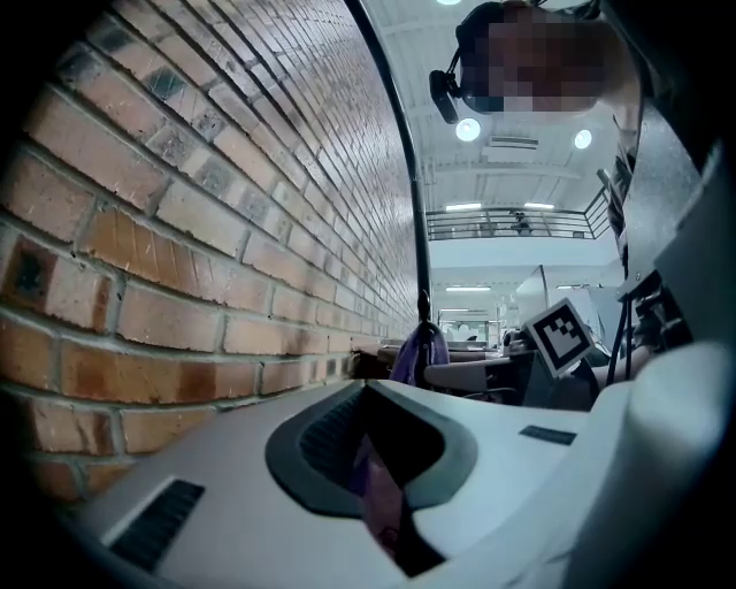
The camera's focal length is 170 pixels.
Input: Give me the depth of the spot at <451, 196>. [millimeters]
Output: 5212
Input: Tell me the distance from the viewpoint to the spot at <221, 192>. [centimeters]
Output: 16.7
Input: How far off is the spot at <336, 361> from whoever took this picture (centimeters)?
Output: 43.9
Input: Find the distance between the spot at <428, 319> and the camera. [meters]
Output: 0.248
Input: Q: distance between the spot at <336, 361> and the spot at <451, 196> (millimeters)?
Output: 6615
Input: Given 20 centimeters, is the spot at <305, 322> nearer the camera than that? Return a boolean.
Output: false
